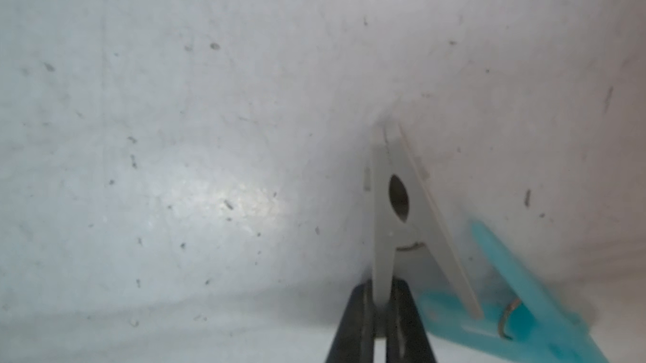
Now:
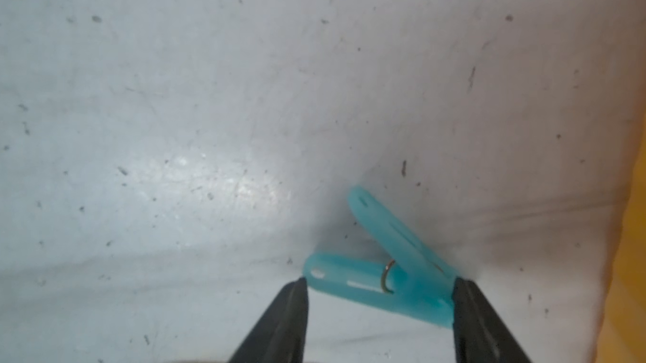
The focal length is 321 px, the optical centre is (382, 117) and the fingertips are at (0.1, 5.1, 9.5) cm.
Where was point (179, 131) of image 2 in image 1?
[291, 162]
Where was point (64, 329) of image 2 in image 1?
out of view
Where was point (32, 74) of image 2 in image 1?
[145, 105]
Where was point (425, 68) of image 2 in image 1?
[558, 90]
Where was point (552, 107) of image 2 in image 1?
out of view
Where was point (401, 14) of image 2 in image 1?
[535, 32]
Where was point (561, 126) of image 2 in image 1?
out of view
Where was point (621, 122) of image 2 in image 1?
out of view
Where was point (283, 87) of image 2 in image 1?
[404, 113]
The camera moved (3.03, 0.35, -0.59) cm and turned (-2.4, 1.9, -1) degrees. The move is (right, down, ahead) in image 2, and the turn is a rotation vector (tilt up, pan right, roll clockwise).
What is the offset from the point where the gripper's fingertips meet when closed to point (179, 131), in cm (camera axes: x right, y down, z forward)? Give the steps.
Match in image 1: (291, 162)
Lens distortion: small
Corrected for the turn = (291, 162) rotated by (2.4, -1.9, 1) degrees = (279, 147)
Disparity in x = 279 - 179 = 100 px
Pixels from centre = 279 - 382 = -103 px
Depth = (focal length * move right - pixels from centre * move ahead) / disparity = (321 * 3.03 - (-103) * (-0.59)) / 100 = (972.63 - 60.77) / 100 = 911.86 / 100 = 9.1 cm
Right of the camera = (x - centre x) * depth / focal length = (179 - 382) * 9.1 / 321 = -5.8 cm
Down from the camera = (y - centre y) * depth / focal length = (131 - 117) * 9.1 / 321 = 0.4 cm
Offset = (right, down, depth) - fingertips = (-5.8, 0.4, 9.1) - (0.1, 5.1, 9.5) = (-5.9, -4.7, -0.4) cm
Would the fingertips close on that exact spot? no
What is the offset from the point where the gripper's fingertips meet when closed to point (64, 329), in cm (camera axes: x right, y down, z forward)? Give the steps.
Match in image 1: out of view, so can't triangulate
Depth by eye: about 10.8 cm
Right of the camera: about -10.8 cm
Down from the camera: about 6.7 cm
Offset = (right, down, depth) - fingertips = (-10.8, 6.7, 10.8) - (0.1, 5.1, 9.5) = (-10.9, 1.6, 1.3) cm
Would the fingertips close on that exact spot? no
